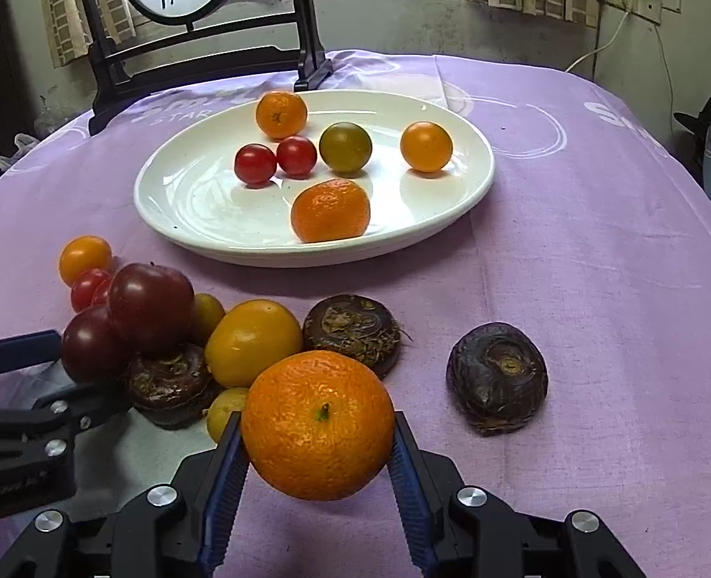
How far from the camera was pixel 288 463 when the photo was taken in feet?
0.30

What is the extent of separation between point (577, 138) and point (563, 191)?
11.7 centimetres

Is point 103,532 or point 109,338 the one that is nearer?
point 103,532

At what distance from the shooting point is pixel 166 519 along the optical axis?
0.06 metres

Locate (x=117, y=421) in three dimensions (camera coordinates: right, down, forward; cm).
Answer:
(-11.0, 6.0, 15.1)

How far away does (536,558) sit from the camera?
2.36 inches

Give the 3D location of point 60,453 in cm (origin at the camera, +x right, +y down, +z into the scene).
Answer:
(-9.1, 5.0, 8.9)

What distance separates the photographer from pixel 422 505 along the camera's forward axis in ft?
0.24

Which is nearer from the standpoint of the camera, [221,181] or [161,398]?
[161,398]

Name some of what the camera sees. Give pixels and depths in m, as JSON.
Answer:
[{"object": "mandarin orange", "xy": [318, 424], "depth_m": 0.094}, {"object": "purple tablecloth", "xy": [603, 303], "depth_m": 0.185}, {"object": "greenish tomato", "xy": [346, 145], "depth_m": 0.262}, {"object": "white oval plate", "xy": [188, 206], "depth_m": 0.260}]

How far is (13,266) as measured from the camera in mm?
245

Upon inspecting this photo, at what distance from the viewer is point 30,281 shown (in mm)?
229

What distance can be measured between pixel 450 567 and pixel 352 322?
0.11 metres

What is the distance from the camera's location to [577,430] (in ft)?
0.45

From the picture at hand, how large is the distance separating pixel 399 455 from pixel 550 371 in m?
0.10

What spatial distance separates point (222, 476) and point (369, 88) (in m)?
0.45

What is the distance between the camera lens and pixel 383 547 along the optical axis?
11.4 centimetres

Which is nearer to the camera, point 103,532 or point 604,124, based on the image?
point 103,532
